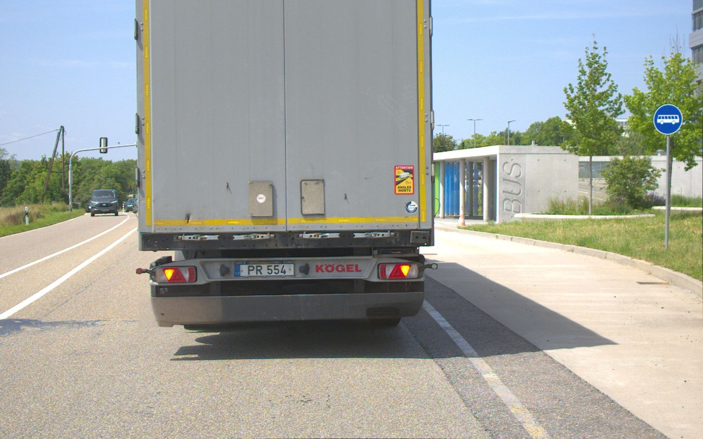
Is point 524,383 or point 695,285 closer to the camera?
point 524,383

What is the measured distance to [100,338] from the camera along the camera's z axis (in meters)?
12.7

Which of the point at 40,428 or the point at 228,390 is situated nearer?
the point at 40,428

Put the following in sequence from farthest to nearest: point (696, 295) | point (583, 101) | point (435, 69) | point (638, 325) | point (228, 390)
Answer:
point (583, 101) > point (696, 295) > point (638, 325) > point (435, 69) > point (228, 390)

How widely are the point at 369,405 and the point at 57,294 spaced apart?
10.3 meters

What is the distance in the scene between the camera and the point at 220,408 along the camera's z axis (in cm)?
876

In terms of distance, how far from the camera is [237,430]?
796 cm

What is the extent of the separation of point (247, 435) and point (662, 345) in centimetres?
566

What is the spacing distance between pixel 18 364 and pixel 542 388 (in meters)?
4.53

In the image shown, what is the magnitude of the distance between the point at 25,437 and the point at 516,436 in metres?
3.03

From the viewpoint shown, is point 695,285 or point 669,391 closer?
point 669,391

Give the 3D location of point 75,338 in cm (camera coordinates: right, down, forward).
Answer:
(-280, 126, 1286)

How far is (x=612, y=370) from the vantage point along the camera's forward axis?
34.6 feet

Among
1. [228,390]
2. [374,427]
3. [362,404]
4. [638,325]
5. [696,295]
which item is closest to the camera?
[374,427]

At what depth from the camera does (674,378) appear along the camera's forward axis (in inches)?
395

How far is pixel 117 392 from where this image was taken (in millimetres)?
9394

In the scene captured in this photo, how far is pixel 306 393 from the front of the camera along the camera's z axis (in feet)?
30.7

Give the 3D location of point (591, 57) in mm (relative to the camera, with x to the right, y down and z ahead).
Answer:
(8331, -5396, 43154)

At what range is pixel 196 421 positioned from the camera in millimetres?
8230

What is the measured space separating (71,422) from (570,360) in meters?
4.75

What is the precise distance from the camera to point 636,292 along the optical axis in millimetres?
18205

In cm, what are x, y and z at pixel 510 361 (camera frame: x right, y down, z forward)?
(141, 128, 1097)

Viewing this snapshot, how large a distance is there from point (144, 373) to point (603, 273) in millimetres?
13504
